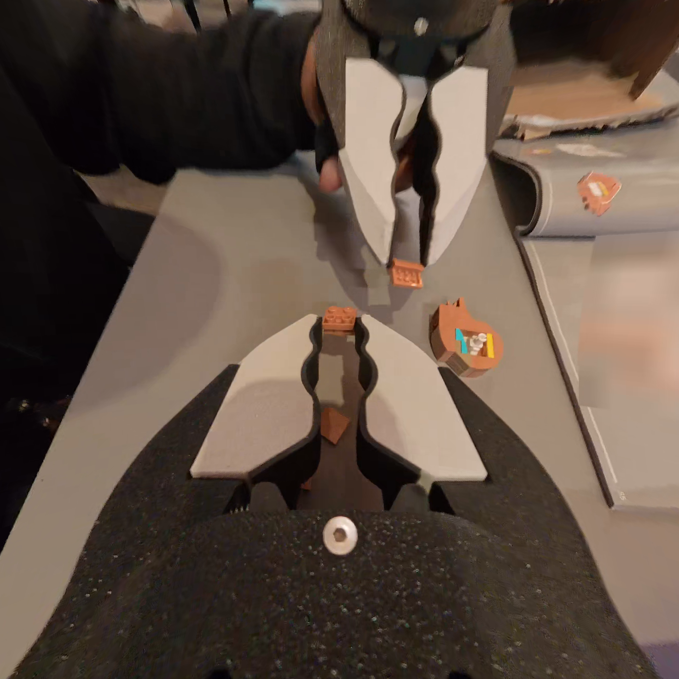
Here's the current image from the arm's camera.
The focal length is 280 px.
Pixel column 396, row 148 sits 17.7 centimeters from the camera.
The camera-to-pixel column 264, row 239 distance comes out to 23.4 centimeters.
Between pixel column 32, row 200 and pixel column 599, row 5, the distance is 64.6 centimeters.
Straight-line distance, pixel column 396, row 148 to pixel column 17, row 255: 22.9 centimeters.
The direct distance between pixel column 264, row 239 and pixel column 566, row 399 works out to 23.8 centimeters.
